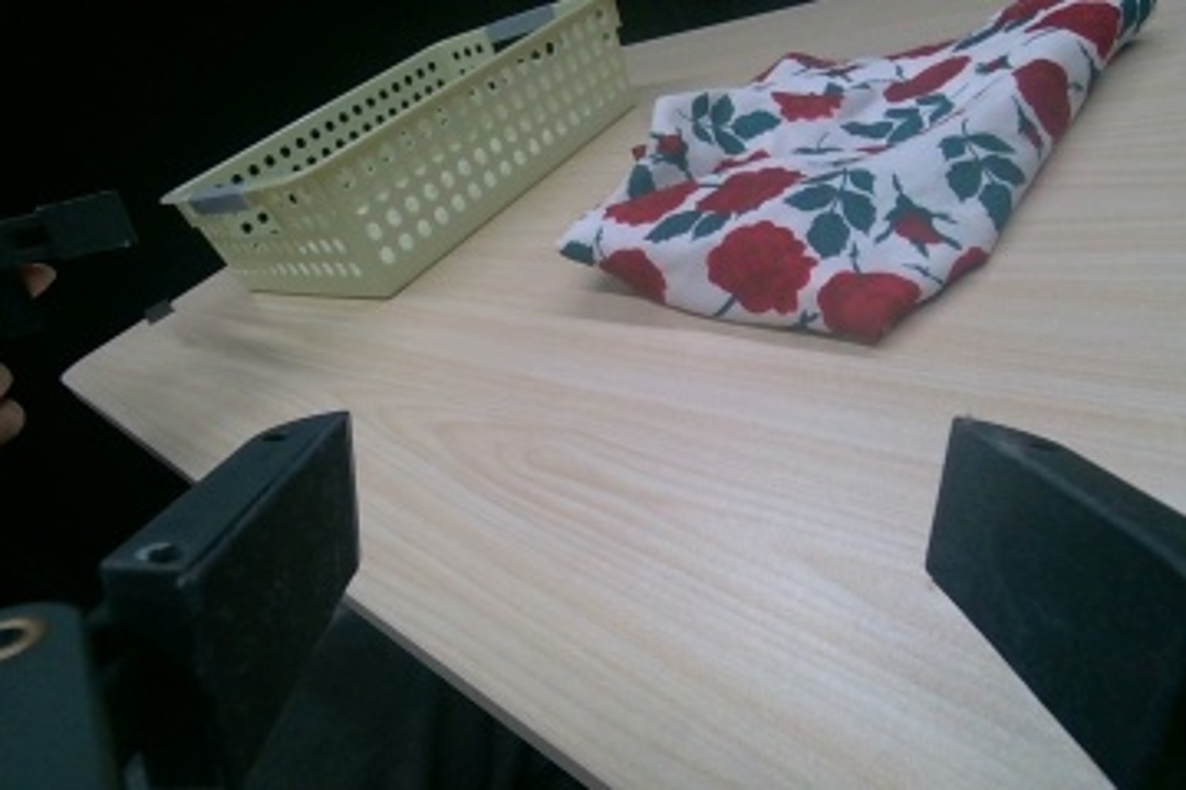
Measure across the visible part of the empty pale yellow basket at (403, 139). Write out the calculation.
Actual size ~ 31.8 cm
Edges: (234, 268), (621, 50)
Size in the image = sqrt((621 - 234)**2 + (268 - 50)**2) = 444 px
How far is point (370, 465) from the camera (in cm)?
27.8
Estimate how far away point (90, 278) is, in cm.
102.6
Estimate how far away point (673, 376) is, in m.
0.251
